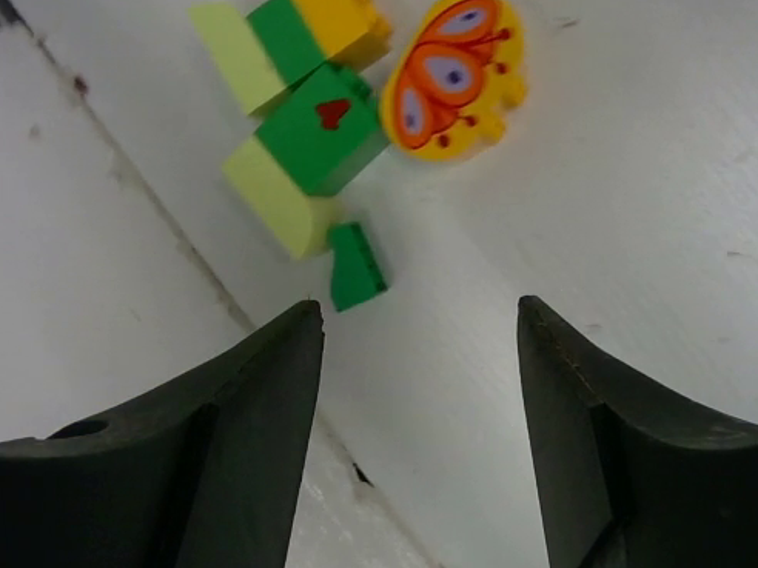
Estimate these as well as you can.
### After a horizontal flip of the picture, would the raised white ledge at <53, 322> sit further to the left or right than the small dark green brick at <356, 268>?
right

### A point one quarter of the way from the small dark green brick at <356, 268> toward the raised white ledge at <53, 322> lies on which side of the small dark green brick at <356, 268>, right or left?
left

